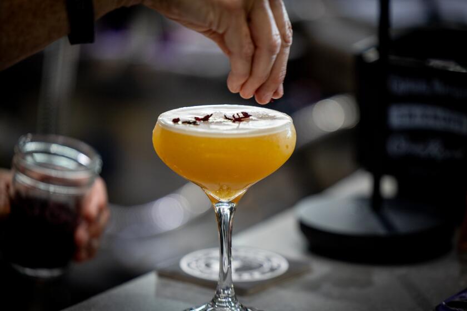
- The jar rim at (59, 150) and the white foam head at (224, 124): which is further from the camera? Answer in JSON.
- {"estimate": "jar rim"}
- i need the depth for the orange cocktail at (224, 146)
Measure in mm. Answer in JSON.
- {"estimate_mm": 706}
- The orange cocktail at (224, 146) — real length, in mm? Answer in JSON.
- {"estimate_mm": 97}
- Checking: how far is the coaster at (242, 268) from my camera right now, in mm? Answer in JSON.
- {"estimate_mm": 861}
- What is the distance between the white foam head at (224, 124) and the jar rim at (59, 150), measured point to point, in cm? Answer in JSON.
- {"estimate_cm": 29.2}
